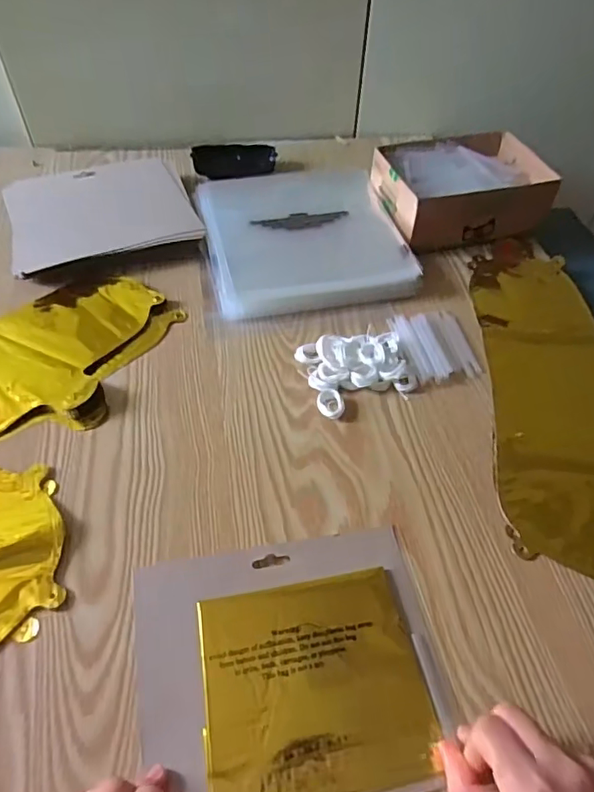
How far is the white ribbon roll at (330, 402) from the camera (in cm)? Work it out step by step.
Edges: (330, 388), (330, 419)
True span: about 2.8 cm
Span in the image = 419 - 388 = 31 px
Focal length: about 540 px
Depth = focal length * true span / span in the image = 540 * 2.8 / 31 = 48.8 cm
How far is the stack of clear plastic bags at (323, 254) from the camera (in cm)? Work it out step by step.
Edges: (214, 288), (418, 260)
True span: about 24.2 cm
Span in the image = sqrt((418 - 214)^2 + (288 - 260)^2) = 206 px
Depth = focal length * true span / span in the image = 540 * 24.2 / 206 = 63.4 cm
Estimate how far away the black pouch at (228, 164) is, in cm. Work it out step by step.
Edges: (192, 163), (276, 160)
True span: about 11.2 cm
Span in the image = sqrt((276 - 192)^2 + (163 - 160)^2) = 84 px
Depth = focal length * true span / span in the image = 540 * 11.2 / 84 = 72.0 cm
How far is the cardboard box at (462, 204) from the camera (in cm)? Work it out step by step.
Edges: (382, 202), (559, 174)
True span: about 21.5 cm
Span in the image = sqrt((559 - 382)^2 + (202 - 174)^2) = 179 px
Depth = focal length * true span / span in the image = 540 * 21.5 / 179 = 64.9 cm
